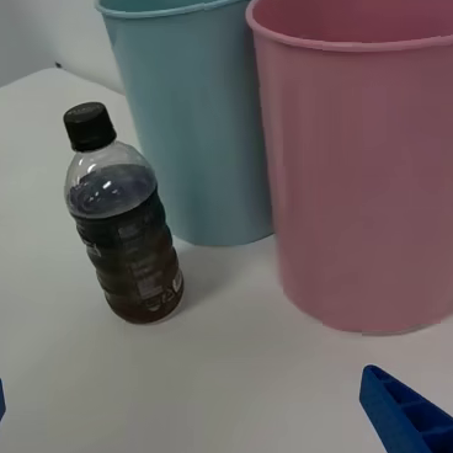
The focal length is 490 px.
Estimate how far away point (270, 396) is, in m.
0.342
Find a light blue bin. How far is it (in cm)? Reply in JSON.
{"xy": [185, 57], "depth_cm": 34.7}
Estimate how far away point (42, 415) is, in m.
0.364
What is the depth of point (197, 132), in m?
0.391
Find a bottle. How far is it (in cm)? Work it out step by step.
Location: (116, 202)
Edges: (76, 224), (160, 201)
Size in the image = √((160 − 76)² + (224 − 201)²) = 87 px
Actual size ≈ 6.3 cm
Distance from the camera = focal length × actual size ÷ size in the image = 490 × 6.3 ÷ 87 = 35.5 cm
